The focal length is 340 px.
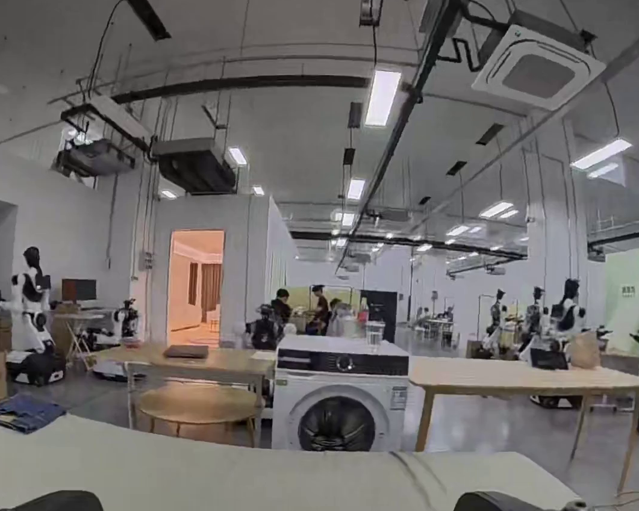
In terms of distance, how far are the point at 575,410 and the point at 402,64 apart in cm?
470.8

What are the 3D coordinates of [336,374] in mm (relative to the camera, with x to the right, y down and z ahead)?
(77, 489, 1365)

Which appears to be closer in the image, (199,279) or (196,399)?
(196,399)

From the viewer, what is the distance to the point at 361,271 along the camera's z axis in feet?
27.87

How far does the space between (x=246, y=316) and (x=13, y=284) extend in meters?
4.13

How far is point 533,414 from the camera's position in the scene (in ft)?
10.25

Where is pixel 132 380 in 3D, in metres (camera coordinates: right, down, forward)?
(-1.054, 0.668, 1.633)

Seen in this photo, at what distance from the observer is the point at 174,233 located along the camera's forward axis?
6.37 meters

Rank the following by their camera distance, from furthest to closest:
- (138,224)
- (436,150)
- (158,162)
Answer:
1. (436,150)
2. (138,224)
3. (158,162)

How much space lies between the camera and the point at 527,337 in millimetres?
4715

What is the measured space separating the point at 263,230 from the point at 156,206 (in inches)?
87.80

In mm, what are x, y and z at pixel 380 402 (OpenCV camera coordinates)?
(276, 617, 1357)

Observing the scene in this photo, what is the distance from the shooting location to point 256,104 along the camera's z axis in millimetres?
6981

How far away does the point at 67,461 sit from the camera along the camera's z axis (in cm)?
62.0

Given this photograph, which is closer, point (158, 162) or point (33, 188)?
point (33, 188)

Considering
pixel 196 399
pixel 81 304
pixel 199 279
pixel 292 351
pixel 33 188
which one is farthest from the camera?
pixel 199 279

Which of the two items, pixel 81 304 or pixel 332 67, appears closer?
pixel 81 304

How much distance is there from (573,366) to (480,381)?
1130mm

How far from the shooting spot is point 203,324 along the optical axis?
20.969 feet

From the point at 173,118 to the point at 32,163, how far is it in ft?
9.85

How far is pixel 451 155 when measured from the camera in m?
8.71

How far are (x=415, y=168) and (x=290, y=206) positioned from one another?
365.7 cm

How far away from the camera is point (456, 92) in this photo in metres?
6.01
